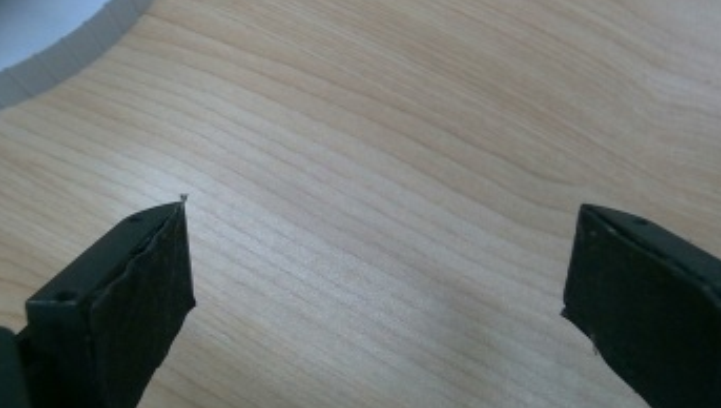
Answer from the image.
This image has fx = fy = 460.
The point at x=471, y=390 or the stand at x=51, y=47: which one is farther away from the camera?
The stand at x=51, y=47.
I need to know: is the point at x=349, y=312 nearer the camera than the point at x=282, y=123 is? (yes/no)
Yes.
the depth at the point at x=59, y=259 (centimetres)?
Approximately 13.6 centimetres.
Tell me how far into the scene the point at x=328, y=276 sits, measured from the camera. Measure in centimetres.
Approximately 13.9 centimetres.
